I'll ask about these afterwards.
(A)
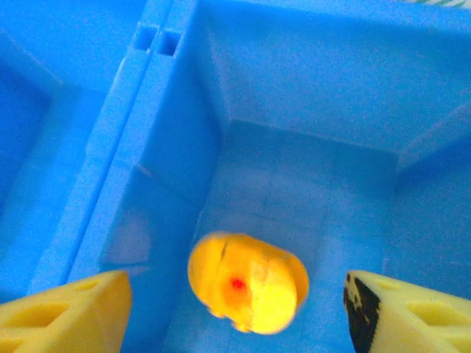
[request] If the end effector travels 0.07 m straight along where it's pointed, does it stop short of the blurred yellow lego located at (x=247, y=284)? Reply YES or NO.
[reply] NO.
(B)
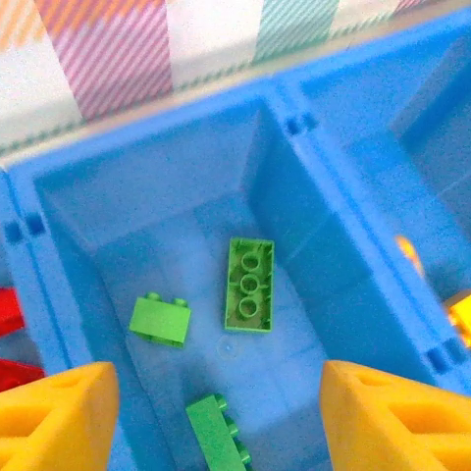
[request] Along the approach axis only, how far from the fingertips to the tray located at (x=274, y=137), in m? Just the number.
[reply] 0.156
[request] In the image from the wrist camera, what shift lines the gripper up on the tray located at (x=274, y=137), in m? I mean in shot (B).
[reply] 0.034 to the right and 0.026 up
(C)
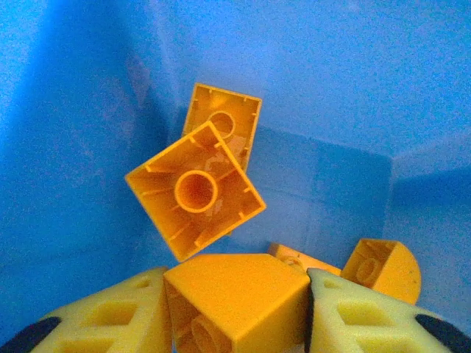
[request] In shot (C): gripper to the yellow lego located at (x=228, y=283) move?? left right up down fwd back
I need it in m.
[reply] 0.002 to the left, 0.013 up and 0.011 back
